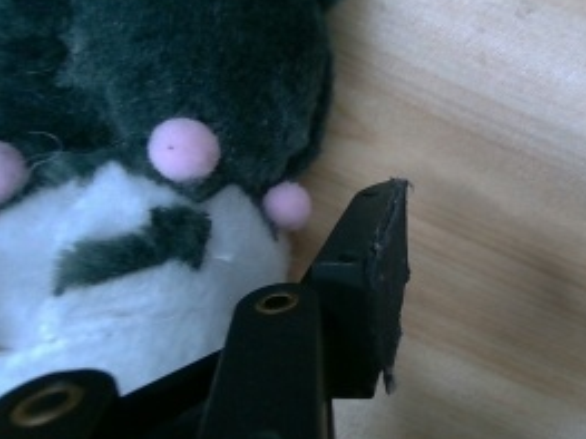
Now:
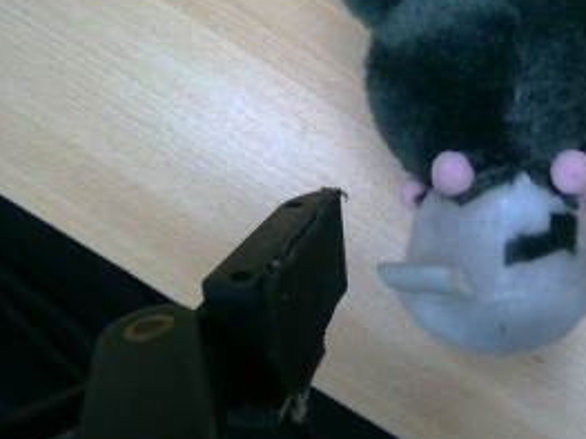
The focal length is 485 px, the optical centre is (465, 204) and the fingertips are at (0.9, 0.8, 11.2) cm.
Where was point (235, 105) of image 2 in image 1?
out of view
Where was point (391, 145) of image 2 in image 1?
out of view
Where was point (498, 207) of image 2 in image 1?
[54, 210]
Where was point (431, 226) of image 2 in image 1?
out of view
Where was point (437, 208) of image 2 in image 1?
out of view
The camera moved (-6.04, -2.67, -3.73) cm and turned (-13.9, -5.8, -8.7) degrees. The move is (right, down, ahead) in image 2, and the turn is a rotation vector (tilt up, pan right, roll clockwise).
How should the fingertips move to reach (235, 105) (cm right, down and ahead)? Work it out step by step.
Match in image 1: out of view, so can't triangulate
Depth by eye: about 16.2 cm
Right of the camera = (x - centre x) * depth / focal length = (235 - 465) * 16.2 / 485 = -7.7 cm
Down from the camera = (y - centre y) * depth / focal length = (105 - 204) * 16.2 / 485 = -3.3 cm
From the fingertips = (right, down, depth) - fingertips = (-7.7, -3.3, 16.2) - (0.9, 0.8, 11.2) = (-8.6, -4.1, 5.0) cm
Between the fingers? no
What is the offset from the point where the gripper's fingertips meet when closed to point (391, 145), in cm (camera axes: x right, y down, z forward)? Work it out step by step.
Match in image 1: out of view, so can't triangulate
Depth by eye: about 12.3 cm
Right of the camera = (x - centre x) * depth / focal length = (391 - 465) * 12.3 / 485 = -1.9 cm
Down from the camera = (y - centre y) * depth / focal length = (145 - 204) * 12.3 / 485 = -1.5 cm
From the fingertips = (right, down, depth) - fingertips = (-1.9, -1.5, 12.3) - (0.9, 0.8, 11.2) = (-2.8, -2.3, 1.1) cm
Between the fingers? no
